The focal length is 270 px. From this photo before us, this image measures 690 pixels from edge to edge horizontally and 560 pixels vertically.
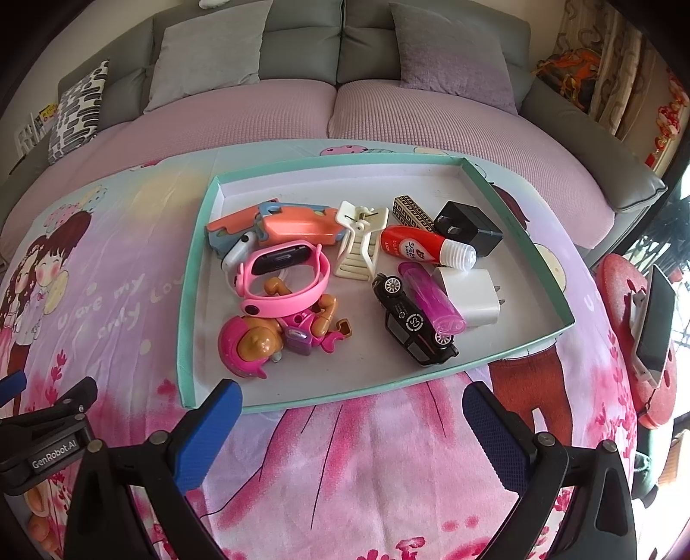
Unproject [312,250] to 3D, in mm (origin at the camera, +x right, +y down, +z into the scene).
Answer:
(-25, -37, 177)

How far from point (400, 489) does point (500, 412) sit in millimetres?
97

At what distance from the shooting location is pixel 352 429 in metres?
0.153

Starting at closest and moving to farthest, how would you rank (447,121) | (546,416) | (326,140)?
(546,416), (326,140), (447,121)

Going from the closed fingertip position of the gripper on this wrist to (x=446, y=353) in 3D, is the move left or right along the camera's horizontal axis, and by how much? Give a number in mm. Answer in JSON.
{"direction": "right", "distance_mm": 57}

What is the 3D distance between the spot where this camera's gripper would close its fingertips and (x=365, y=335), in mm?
55

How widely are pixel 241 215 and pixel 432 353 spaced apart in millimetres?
188

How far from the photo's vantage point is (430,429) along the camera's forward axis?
15.3 centimetres

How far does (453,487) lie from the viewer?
132mm

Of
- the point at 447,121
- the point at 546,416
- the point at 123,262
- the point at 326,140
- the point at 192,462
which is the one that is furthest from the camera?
the point at 447,121

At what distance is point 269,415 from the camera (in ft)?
0.506

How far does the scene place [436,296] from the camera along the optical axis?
15.9 cm

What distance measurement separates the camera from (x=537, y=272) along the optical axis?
200mm

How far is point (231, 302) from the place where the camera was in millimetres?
190

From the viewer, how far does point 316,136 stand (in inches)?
15.69

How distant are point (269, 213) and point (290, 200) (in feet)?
0.265

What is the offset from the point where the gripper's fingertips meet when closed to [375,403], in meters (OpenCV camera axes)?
(0.016, 0.027, 0.033)

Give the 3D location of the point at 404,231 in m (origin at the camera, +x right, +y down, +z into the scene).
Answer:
(0.041, -0.055, 0.192)

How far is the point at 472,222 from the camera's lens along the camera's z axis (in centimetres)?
17.9

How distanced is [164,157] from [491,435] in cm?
55.1

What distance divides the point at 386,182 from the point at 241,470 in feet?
0.967

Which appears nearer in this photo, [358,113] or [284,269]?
[284,269]

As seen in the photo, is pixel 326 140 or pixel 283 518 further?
pixel 326 140

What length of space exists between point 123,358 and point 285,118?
0.461 m

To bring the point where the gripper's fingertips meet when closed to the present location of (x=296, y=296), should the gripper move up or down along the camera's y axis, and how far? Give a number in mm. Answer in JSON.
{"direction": "up", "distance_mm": 41}

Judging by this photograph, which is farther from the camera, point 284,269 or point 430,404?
point 284,269

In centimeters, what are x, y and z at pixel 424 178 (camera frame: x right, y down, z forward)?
(8.7, -14.7, 27.6)
